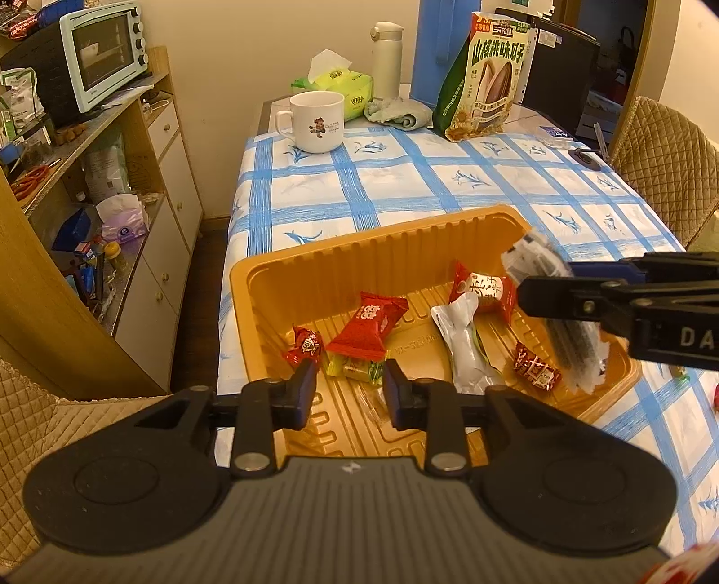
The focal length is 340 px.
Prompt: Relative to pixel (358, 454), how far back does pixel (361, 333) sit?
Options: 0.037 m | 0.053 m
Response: 0.037 m

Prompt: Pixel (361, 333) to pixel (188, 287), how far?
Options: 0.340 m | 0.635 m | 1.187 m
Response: 1.187 m

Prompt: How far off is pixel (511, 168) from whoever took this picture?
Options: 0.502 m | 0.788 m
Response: 0.502 m

